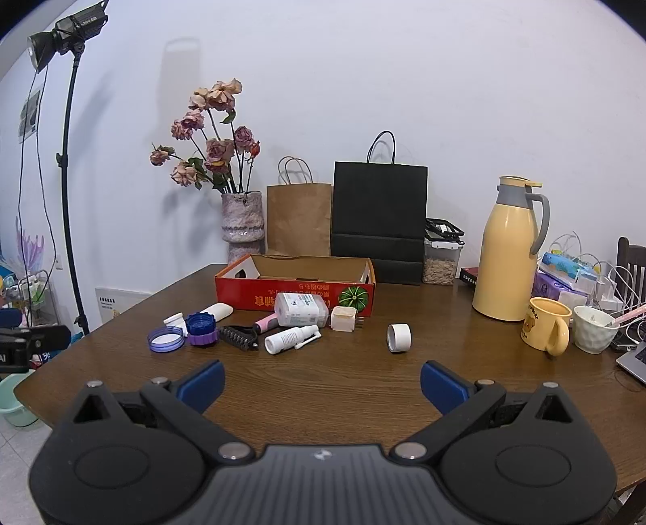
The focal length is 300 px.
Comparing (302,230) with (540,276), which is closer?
(540,276)

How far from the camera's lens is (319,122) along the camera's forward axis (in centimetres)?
82.6

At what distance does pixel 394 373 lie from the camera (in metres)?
0.42

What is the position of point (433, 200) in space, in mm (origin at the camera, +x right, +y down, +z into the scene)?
(333, -280, 846)

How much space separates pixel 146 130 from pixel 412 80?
99.4cm

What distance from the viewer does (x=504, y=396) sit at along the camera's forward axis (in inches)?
3.02

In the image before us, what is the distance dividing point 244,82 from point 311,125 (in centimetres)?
30.0

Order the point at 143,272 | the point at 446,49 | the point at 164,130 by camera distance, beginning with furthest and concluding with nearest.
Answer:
the point at 143,272
the point at 164,130
the point at 446,49

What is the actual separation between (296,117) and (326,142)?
130 mm

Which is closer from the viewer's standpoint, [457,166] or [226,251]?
[457,166]

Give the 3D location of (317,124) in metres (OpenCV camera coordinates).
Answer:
(-0.019, -0.521, 0.828)

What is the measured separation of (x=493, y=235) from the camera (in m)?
0.57

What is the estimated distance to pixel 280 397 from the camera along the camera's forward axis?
1.191ft

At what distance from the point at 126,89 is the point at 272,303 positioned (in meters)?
1.20

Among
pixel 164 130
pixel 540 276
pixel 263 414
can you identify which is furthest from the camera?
pixel 164 130

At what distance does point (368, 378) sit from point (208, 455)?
0.37 meters

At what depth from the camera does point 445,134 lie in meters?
0.77

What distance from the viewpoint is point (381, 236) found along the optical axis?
797 mm

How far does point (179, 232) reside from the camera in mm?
1031

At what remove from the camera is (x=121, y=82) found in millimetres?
852

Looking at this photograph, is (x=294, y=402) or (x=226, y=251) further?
(x=226, y=251)

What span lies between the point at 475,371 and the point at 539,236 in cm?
32.3

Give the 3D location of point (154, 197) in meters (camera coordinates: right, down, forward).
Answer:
(-0.665, -0.371, 1.004)
